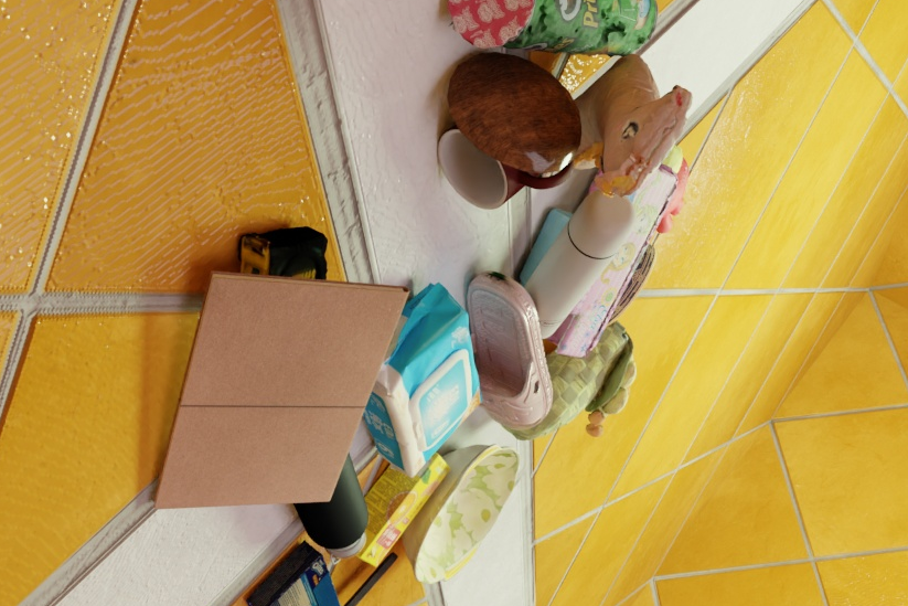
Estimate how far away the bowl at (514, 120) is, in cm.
77.8
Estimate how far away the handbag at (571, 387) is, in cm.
123.5
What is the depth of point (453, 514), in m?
1.157
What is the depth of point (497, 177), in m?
0.784
